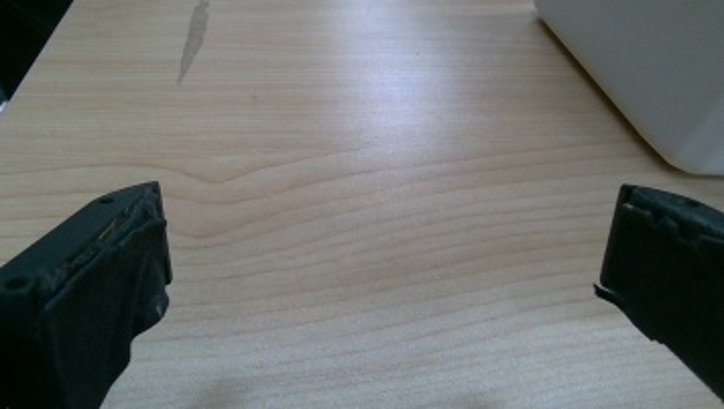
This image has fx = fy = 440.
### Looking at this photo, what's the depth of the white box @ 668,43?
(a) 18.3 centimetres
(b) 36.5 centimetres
(a) 18.3 centimetres

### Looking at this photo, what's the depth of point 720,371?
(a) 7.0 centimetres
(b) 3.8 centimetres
(a) 7.0 centimetres

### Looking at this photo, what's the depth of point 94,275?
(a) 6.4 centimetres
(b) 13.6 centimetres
(a) 6.4 centimetres

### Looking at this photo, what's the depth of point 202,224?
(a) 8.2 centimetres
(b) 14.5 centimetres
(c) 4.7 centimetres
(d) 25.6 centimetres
(b) 14.5 centimetres

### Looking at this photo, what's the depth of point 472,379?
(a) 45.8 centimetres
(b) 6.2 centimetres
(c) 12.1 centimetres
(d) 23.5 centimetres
(c) 12.1 centimetres

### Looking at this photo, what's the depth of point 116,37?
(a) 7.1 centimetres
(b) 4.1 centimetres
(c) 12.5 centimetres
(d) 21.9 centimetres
(d) 21.9 centimetres

